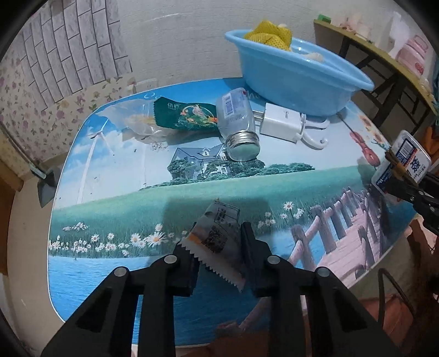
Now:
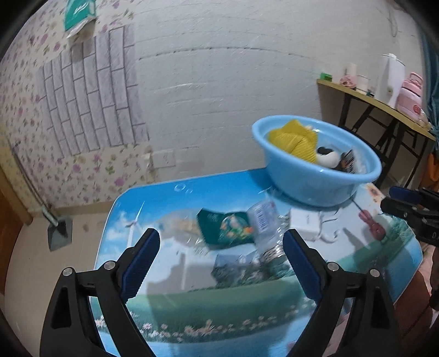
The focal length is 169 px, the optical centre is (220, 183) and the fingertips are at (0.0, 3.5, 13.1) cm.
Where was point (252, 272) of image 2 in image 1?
[217, 166]
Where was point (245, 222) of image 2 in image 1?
[211, 113]
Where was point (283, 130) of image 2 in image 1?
[256, 31]
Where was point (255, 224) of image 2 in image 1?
[221, 112]
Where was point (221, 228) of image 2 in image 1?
[180, 114]
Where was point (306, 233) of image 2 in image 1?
[283, 127]
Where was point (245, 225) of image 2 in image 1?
[211, 115]
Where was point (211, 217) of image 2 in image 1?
[172, 106]
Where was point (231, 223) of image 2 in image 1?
[194, 111]
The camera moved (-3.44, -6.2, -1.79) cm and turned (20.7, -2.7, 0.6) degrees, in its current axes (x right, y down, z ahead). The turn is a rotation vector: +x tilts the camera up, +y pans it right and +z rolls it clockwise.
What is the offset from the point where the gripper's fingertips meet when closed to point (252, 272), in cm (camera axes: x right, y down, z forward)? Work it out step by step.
In image 1: (217, 166)
Lens distortion: too large to triangulate
Estimated depth ≈ 17.7 cm
Right of the camera ≈ 3.8 cm
Down from the camera ≈ 10.5 cm
From the fingertips = (right, down, depth) − fingertips = (3.8, 10.5, 17.7) − (0.0, 3.5, 13.1) = (3.8, 7.0, 4.6) cm
Would closing now pinch that exact spot? no
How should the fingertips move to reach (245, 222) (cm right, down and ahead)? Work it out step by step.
In image 1: (211, 113)
Lens distortion: too large to triangulate
Estimated depth ≈ 21.3 cm
Right of the camera ≈ 3.2 cm
Down from the camera ≈ 5.1 cm
From the fingertips = (right, down, depth) − fingertips = (3.2, 5.1, 21.3) − (0.0, 3.5, 13.1) = (3.2, 1.6, 8.2) cm
Would closing now pinch that exact spot? no
